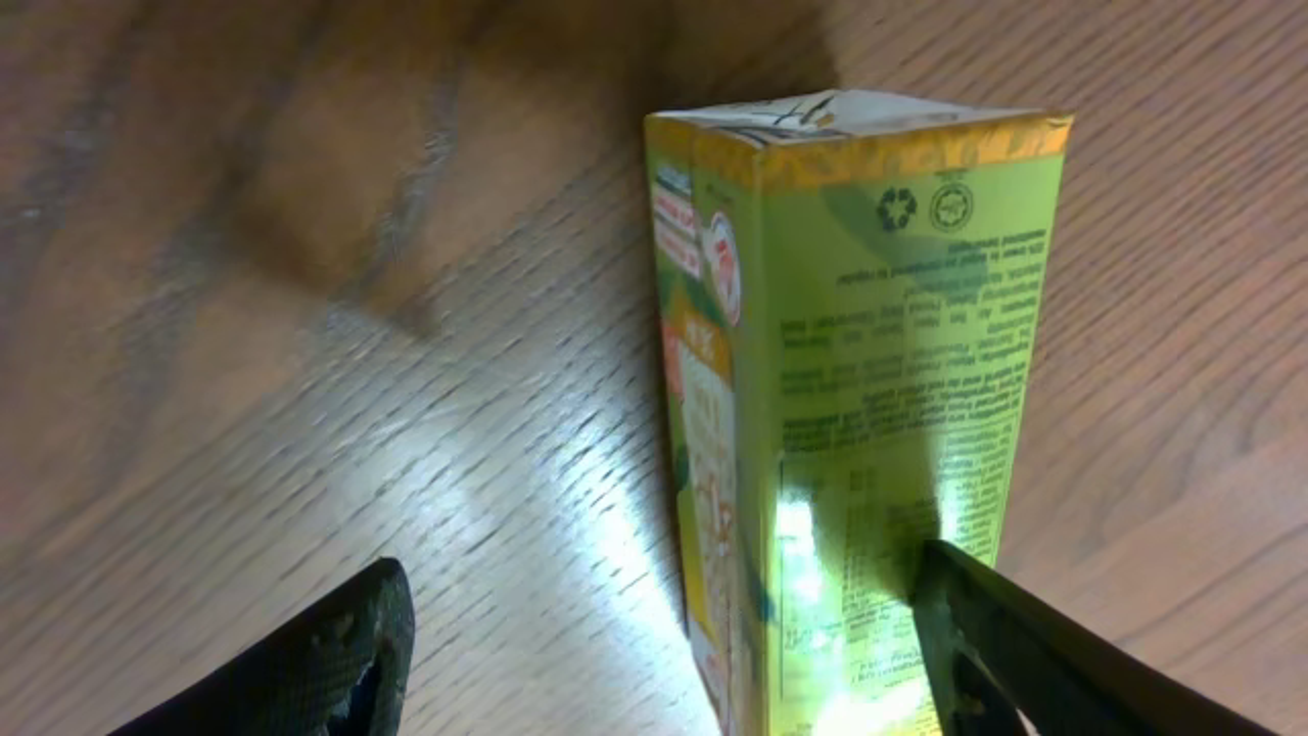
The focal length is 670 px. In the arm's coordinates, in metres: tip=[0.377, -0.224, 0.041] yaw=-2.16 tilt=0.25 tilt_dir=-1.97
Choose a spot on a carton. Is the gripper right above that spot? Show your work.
Carton: pixel (851, 205)
Going straight down, the gripper lands at: (590, 444)
Offset right in the picture ≈ 0.022 m
Offset up in the picture ≈ 0.057 m
Picture right, in the arm's axes = (cos(yaw), sin(yaw)) = (cos(-2.16), sin(-2.16)) = (-0.556, -0.831)
Picture up, in the arm's axes = (-sin(yaw), cos(yaw)) = (0.831, -0.556)
Move = offset right * picture right + offset up * picture up = 0.022 * (-0.556, -0.831) + 0.057 * (0.831, -0.556) = (0.035, -0.050) m
Goal = tip + move = (0.377, -0.224) + (0.035, -0.050) = (0.412, -0.274) m
Length of the move = sqrt(0.035^2 + (-0.050)^2) = 0.061 m
Lined up (within 0.02 m)? 0.061 >= 0.02, so no
